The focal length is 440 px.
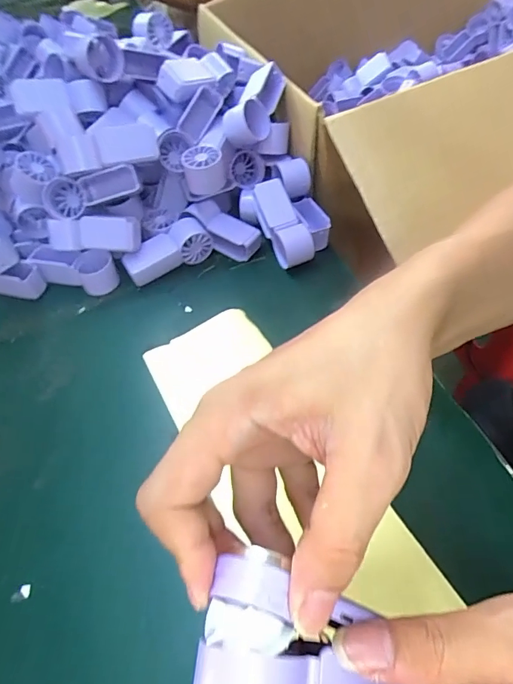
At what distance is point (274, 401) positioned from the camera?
16.1 cm

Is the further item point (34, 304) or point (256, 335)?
point (34, 304)

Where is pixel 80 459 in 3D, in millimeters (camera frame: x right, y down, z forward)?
(-143, 95, 357)

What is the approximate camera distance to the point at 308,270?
1.522 ft

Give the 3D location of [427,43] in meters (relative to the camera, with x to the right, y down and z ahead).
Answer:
(0.431, -0.749, 1.107)

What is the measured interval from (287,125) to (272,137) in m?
0.025

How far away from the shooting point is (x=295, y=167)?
0.474m

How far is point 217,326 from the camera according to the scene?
0.418 m

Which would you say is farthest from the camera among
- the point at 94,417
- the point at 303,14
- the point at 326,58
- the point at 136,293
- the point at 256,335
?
the point at 326,58

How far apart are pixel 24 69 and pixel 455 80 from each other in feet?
1.936

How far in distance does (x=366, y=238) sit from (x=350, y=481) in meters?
0.442

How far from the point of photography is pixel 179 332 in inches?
16.90

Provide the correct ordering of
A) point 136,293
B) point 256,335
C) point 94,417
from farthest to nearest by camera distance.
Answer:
point 136,293 → point 256,335 → point 94,417

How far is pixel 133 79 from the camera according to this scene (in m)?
0.485

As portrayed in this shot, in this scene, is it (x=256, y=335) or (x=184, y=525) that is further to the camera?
(x=256, y=335)

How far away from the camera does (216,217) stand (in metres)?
0.480

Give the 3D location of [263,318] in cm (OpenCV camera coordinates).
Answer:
(0.7, -2.3, 43.4)

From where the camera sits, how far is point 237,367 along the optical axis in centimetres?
39.8

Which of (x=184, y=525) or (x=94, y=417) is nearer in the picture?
(x=184, y=525)

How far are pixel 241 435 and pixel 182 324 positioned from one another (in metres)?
0.288

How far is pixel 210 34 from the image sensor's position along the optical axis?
0.758 metres

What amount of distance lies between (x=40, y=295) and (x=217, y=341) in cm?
20.9

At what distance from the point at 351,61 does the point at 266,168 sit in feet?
2.660
